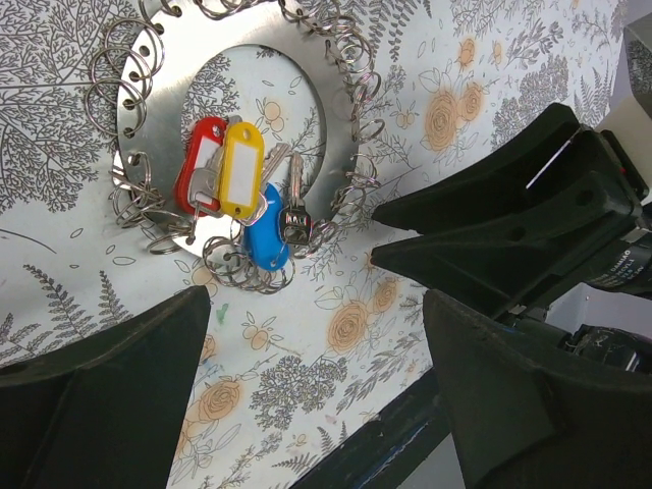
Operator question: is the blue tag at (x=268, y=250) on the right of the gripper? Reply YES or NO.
NO
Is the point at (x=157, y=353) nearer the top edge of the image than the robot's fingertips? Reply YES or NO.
NO.
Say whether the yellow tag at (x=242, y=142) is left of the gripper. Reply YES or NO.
YES
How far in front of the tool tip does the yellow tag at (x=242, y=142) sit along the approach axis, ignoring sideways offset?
The yellow tag at (x=242, y=142): 8.6cm.
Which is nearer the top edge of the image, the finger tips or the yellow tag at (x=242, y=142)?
The yellow tag at (x=242, y=142) is closer to the top edge than the finger tips.
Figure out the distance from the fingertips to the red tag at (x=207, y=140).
9.5cm from the fingertips.
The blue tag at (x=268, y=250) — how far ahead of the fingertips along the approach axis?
It's 5.5cm.
